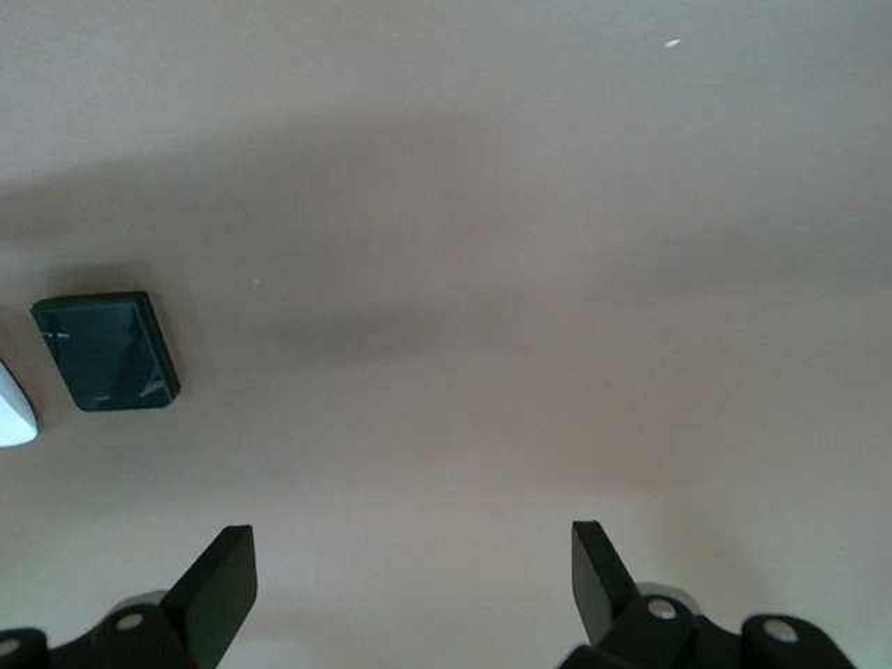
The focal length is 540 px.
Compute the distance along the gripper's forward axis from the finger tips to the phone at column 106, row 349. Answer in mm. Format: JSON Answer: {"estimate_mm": 198}
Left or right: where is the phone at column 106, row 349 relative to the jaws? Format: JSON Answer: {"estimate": "left"}
